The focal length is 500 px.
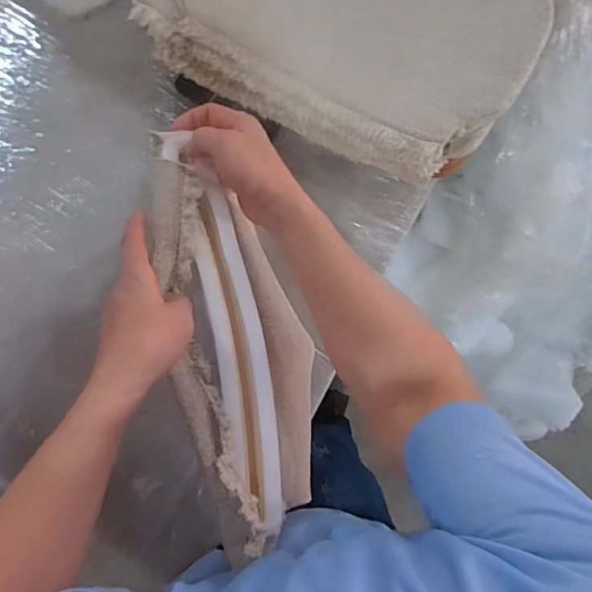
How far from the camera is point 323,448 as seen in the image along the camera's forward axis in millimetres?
830

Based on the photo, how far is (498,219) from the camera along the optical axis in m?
0.78

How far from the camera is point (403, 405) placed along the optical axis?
1.399 ft

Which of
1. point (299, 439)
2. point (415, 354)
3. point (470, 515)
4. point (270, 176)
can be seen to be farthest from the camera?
point (299, 439)

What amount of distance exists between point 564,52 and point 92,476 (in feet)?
2.67

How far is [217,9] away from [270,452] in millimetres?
515

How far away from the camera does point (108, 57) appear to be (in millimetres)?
741

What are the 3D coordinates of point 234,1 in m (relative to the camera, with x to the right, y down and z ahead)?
(-0.073, -0.351, 0.604)

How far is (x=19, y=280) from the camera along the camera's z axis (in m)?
0.69

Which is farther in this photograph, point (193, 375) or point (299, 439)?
point (299, 439)

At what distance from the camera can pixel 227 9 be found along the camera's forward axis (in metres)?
0.60

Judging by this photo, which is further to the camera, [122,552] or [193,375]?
[122,552]

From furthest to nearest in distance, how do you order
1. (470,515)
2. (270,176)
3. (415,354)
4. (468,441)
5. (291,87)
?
1. (291,87)
2. (270,176)
3. (415,354)
4. (468,441)
5. (470,515)

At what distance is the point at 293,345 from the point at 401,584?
29.4 cm

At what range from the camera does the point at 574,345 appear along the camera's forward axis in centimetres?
99.2

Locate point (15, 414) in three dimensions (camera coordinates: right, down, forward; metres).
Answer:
(-0.372, 0.157, 0.662)

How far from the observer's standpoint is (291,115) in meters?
0.62

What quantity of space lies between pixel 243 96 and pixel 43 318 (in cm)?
40.3

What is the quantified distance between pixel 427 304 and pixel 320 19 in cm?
48.5

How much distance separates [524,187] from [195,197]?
1.743ft

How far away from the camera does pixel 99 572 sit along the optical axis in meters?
0.61

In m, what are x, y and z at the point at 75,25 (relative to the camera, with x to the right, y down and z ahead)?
(-0.317, -0.388, 0.726)

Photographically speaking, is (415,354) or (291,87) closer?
(415,354)
